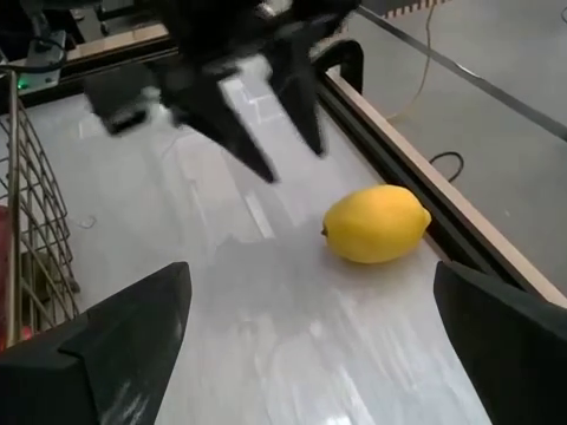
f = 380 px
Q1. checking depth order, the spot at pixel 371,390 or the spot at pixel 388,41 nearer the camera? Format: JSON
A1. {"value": "spot at pixel 371,390"}

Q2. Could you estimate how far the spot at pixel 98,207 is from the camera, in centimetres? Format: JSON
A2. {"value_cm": 34.6}

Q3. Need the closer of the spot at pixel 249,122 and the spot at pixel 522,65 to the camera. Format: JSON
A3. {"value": "spot at pixel 249,122"}

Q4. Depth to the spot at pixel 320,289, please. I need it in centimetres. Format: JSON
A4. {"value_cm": 26.6}

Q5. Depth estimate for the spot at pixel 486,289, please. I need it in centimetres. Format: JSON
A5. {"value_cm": 8.6}

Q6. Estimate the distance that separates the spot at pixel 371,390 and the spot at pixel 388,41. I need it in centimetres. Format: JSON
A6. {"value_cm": 248.3}

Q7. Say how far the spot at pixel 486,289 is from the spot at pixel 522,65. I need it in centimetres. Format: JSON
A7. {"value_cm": 239.4}

